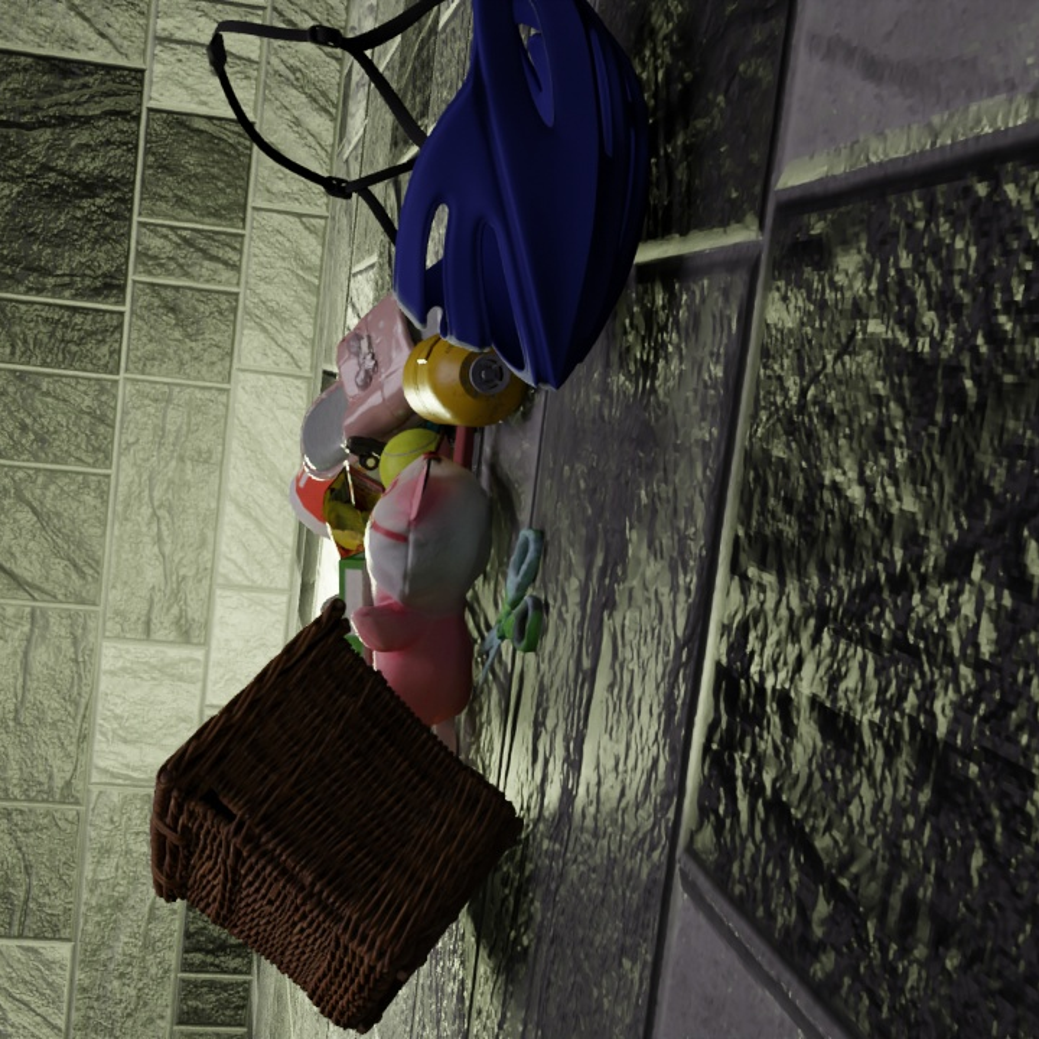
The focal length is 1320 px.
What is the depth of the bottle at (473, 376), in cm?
92.2
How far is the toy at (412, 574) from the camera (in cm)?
94.6
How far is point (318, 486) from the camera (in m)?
1.288
